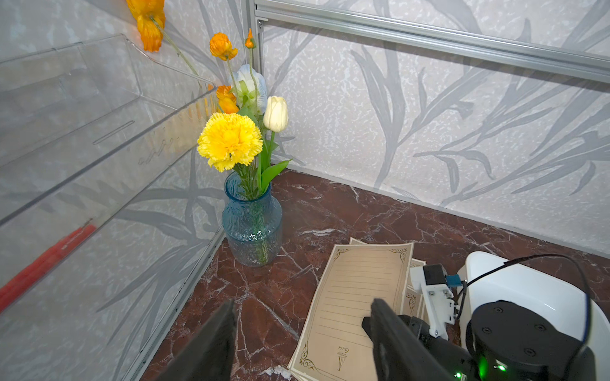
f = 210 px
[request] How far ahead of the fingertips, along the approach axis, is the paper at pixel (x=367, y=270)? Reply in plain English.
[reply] Estimated 30.1 cm.
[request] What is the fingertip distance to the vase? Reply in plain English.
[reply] roughly 30.4 cm
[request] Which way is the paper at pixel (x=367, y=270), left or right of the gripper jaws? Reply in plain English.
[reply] right
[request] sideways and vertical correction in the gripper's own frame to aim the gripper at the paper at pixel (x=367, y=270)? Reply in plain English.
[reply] Go 14.9 cm to the right and 29.4 cm down.
